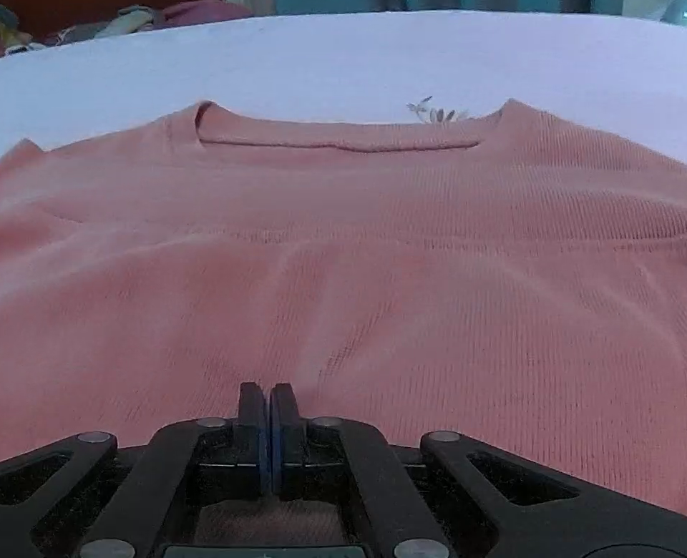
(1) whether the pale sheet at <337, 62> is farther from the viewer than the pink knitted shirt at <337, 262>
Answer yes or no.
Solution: yes
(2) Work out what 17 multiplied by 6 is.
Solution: 17 multiplied by 6 is 102.
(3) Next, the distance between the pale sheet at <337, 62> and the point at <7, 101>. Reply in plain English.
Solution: The real-world distance between the pale sheet at <337, 62> and the point at <7, 101> is approximately 317 mm.
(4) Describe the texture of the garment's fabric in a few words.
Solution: Fine ribbed lines
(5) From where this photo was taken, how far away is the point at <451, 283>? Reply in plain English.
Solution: The photo places the point at <451, 283> at a depth of 190 mm.
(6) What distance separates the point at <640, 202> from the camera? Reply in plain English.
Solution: The point at <640, 202> appears at a camera distance of 206 mm.
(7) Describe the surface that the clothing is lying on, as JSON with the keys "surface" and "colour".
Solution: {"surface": "flat, cloth-like covering", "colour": "pale white-lavender"}
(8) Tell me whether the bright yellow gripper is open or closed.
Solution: The gripper is black rather than yellow, and its fingers look closed or nearly so.
